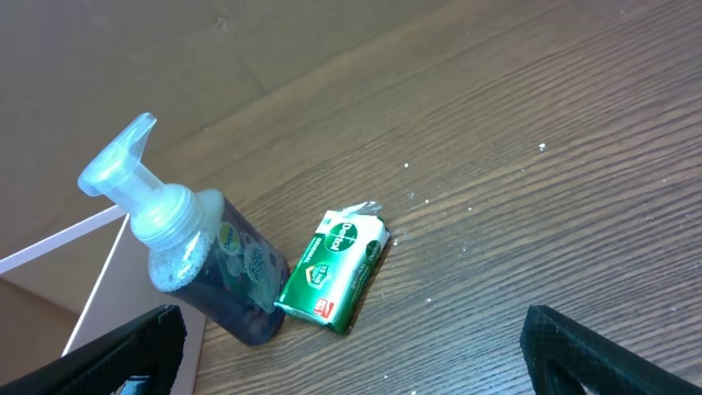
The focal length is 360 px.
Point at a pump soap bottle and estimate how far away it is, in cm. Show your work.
Pixel: (208, 258)
Endpoints: (105, 148), (275, 333)
Apparent size = √((275 - 105)² + (333 - 148)²) = 251 px
Actual size ≈ 16.8 cm
Depth = focal length · actual size / apparent size = 360 · 16.8 / 251 = 24.1 cm
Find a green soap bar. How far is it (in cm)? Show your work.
Pixel: (333, 269)
Endpoints: (307, 245), (370, 277)
Apparent size = √((370 - 307)² + (277 - 245)²) = 71 px
Actual size ≈ 5.5 cm
Depth = focal length · actual size / apparent size = 360 · 5.5 / 71 = 27.9 cm
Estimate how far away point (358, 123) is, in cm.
41.9
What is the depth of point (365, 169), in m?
0.358
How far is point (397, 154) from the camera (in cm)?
35.3
